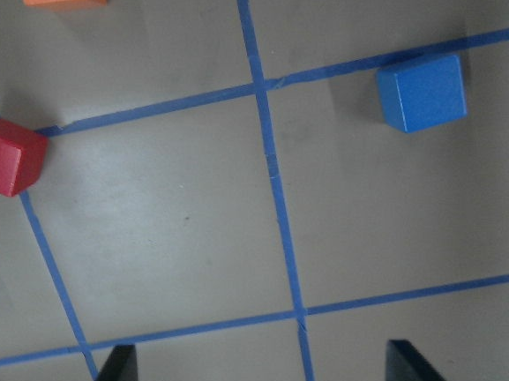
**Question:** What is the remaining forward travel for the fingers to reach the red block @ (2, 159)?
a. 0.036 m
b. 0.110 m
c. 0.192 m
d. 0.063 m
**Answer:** c

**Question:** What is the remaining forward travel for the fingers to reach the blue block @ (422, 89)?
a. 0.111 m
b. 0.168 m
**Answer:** b

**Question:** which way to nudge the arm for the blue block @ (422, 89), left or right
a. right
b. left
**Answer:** a

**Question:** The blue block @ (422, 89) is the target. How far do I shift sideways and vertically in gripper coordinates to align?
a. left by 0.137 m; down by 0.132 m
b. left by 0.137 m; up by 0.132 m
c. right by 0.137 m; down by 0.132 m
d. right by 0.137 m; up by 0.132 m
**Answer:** d

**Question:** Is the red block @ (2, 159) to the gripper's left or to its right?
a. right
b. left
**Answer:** b

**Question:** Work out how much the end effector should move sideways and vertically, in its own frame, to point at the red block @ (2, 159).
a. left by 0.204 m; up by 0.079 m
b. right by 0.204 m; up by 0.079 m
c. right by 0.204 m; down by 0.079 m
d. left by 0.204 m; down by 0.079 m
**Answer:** a

